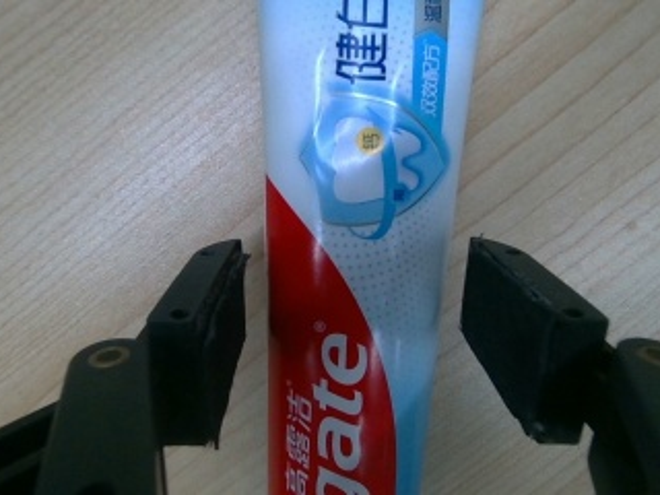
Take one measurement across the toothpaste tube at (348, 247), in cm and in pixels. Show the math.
Real size: about 3.3 cm
Endpoints: (267, 247), (446, 247)
Size in the image = 446 - 267 = 179 px
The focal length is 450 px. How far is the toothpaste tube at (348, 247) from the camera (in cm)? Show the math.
Distance = focal length * real size / size in the image = 450 * 3.3 / 179 = 8.3 cm
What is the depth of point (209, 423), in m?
0.071
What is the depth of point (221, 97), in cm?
11.3
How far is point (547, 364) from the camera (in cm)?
6.9
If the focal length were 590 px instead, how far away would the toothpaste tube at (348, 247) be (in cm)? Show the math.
Distance = focal length * real size / size in the image = 590 * 3.3 / 179 = 10.9 cm
